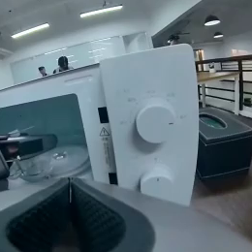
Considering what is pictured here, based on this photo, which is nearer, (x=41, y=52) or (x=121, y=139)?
(x=121, y=139)

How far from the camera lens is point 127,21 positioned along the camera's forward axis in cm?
461.5

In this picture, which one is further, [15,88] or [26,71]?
[26,71]

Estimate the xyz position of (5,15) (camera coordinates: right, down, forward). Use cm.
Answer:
(-348.5, -352.0, 269.9)

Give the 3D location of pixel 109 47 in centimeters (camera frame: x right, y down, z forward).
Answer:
(-46.3, -271.8, 474.4)

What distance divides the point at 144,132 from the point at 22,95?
19.2cm

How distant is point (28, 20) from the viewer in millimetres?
3425

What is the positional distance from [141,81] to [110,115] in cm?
5.0

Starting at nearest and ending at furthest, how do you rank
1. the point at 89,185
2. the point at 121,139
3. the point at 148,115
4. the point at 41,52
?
1. the point at 89,185
2. the point at 148,115
3. the point at 121,139
4. the point at 41,52

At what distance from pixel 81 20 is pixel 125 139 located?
5.60 m

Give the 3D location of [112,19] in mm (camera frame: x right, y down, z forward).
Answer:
(-258, -3699, 4453)

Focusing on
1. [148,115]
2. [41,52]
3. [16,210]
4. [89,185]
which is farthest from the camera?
[41,52]

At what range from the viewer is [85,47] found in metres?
4.51

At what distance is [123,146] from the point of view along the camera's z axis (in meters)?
0.17

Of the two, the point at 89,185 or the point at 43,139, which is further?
the point at 43,139

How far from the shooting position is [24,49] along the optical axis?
3954 mm

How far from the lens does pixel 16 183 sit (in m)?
0.25

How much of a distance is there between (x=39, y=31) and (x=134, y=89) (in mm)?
5773

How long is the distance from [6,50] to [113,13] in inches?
161.30

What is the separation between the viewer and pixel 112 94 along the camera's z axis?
155mm

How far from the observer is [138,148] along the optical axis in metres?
0.17

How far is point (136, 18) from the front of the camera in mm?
4651

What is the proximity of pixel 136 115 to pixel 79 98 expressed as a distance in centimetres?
8.2
